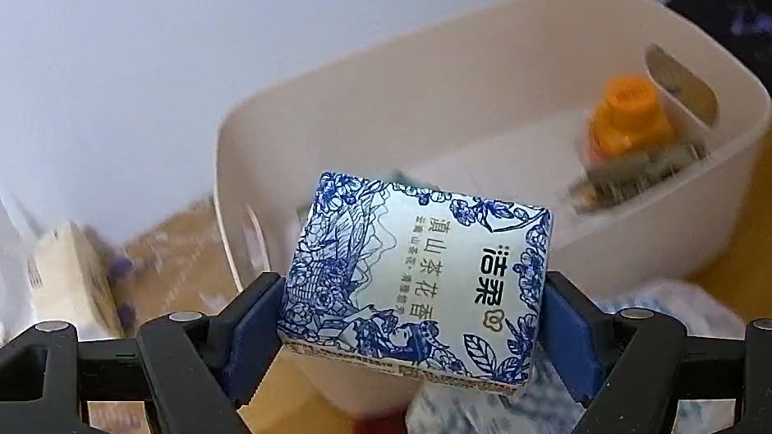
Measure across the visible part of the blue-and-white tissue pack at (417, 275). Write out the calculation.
Physical span ≈ 4.3 cm
Opposite edges: (400, 376), (432, 190)
Span in the image = √((432 − 400)² + (376 − 190)²) = 189 px
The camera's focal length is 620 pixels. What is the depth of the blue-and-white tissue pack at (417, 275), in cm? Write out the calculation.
Distance from the camera = focal length × physical span / span in the image = 620 × 4.3 / 189 = 14.1 cm
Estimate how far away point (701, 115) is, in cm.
36.0
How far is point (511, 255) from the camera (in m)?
0.135
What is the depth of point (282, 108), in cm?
37.5
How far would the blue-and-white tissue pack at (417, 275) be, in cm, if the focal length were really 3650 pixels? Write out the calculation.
Distance from the camera = focal length × physical span / span in the image = 3650 × 4.3 / 189 = 83.0 cm
